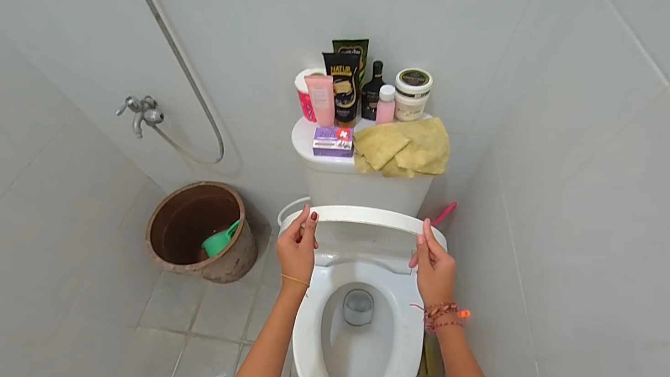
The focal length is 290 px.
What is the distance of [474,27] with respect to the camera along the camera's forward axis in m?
0.669

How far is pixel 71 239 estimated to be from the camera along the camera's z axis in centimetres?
107.2

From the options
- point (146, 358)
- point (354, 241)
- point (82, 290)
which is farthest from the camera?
point (146, 358)

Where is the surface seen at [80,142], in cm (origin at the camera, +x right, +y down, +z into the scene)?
(-87.8, -15.8, 101.2)

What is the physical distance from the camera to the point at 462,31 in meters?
0.681

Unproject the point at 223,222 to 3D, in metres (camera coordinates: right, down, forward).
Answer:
(-0.560, 0.171, 1.480)

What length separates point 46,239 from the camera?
38.89 inches

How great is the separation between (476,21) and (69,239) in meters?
1.456

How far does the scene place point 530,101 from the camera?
0.601 meters

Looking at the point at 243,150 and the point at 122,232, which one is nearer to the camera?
the point at 243,150

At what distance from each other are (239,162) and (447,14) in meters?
0.815

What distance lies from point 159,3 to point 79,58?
485mm

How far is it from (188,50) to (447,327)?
83.1cm

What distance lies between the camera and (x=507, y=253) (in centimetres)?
67.5

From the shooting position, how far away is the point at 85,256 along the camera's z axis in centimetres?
112.6

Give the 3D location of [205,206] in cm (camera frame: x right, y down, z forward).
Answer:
(-60.6, 8.2, 137.1)

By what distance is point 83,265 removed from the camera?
1119mm

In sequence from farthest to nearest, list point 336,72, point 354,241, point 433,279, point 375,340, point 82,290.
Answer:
point 82,290
point 375,340
point 354,241
point 336,72
point 433,279

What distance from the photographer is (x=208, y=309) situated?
1.342m

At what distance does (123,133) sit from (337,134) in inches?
37.33

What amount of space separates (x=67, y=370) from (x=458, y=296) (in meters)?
1.407

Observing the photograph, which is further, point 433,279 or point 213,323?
point 213,323

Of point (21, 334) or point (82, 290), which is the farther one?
point (82, 290)
